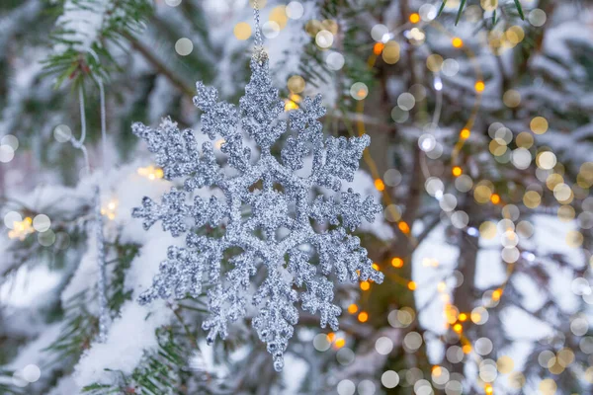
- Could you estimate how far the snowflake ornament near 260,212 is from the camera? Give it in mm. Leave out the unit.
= 272
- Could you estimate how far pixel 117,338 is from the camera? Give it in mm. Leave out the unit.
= 289
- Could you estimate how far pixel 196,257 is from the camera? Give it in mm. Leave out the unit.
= 255
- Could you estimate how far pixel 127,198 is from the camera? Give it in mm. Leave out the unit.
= 339
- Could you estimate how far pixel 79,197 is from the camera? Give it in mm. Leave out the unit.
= 373
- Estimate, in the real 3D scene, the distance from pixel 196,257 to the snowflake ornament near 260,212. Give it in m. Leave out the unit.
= 0.030
